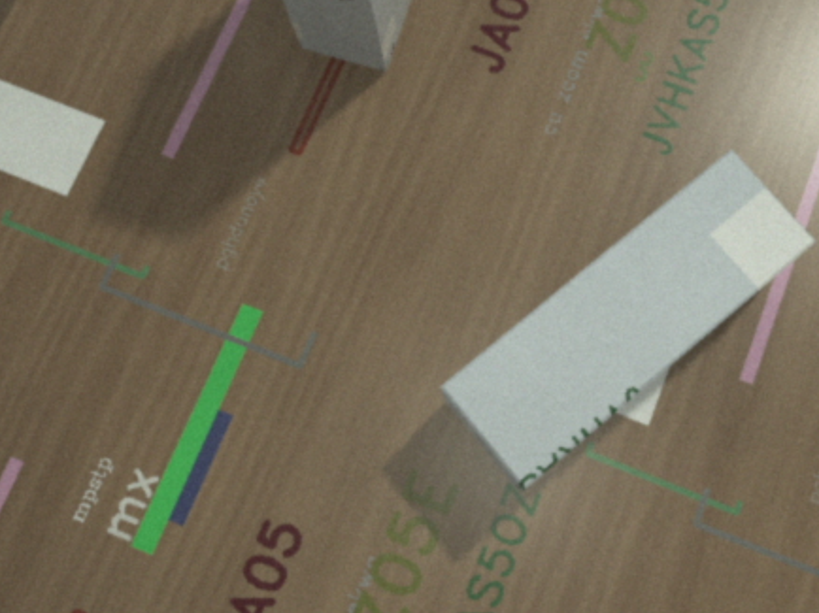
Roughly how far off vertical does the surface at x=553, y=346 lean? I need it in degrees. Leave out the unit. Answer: 90
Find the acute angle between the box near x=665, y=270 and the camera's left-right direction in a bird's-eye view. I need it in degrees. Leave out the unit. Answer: 39
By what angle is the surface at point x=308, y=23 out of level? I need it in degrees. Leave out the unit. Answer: 90
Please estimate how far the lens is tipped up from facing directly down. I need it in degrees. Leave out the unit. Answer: 12
